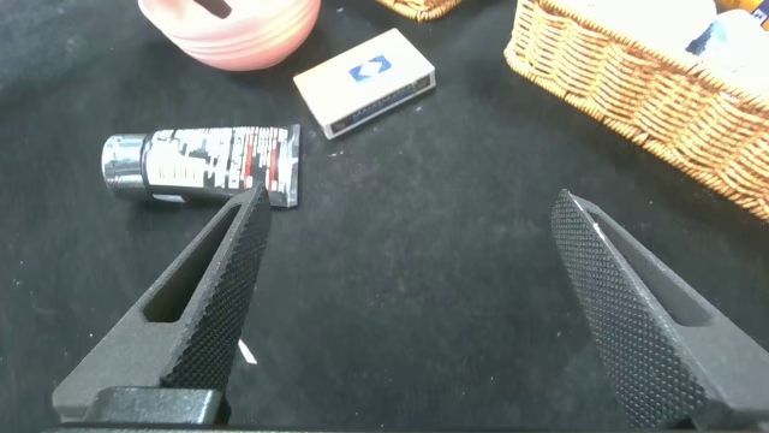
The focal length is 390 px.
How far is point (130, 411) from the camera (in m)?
0.062
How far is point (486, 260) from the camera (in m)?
0.236
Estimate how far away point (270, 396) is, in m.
0.216
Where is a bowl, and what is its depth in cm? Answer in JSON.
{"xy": [240, 30], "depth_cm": 27.7}
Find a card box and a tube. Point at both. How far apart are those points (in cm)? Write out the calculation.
Card box: at (365, 81), depth ~ 29.9 cm
Tube: at (198, 162), depth ~ 26.7 cm
Difference in the image plane ~ 13.2 cm
Depth difference = 29.9 - 26.7 = 3.2 cm
Distance = sqrt(difference in the image plane**2 + depth difference**2) = sqrt(13.2**2 + 3.2**2) = 13.6 cm
